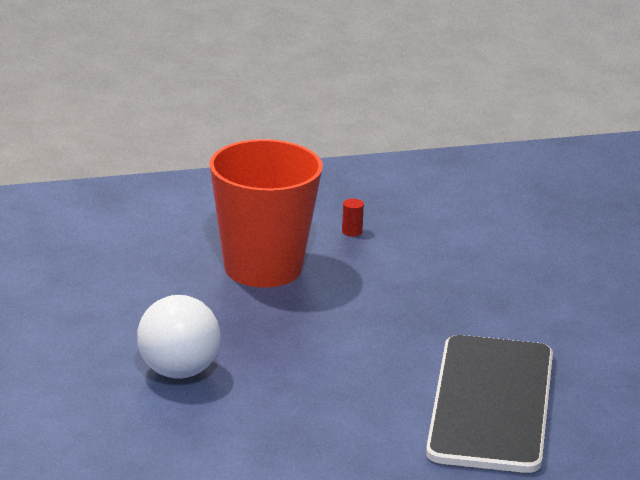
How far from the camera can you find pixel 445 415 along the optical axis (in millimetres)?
1560

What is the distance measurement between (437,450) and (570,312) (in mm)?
225

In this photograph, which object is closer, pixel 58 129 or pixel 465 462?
pixel 465 462

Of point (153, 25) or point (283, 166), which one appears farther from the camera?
point (153, 25)

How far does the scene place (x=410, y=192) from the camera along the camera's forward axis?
1.861 m

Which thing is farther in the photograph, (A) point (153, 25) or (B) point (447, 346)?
(A) point (153, 25)

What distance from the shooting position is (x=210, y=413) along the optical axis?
156.7 cm

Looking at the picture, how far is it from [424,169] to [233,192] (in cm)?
26.6

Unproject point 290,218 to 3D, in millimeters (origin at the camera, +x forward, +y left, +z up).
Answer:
(1687, 21, 15)

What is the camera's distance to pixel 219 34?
4.122 meters

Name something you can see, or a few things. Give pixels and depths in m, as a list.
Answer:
- phone (491, 404): 1.574 m
- ball (178, 336): 1.569 m

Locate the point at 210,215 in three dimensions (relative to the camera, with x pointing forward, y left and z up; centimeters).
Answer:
(181.4, 8.5, 1.9)

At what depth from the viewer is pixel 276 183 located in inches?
68.75

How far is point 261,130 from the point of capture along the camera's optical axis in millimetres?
3789

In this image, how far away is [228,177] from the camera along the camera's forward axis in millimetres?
1731

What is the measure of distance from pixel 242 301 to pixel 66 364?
15.1 centimetres

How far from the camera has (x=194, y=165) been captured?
12.043 feet

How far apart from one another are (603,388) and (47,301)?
0.403 metres
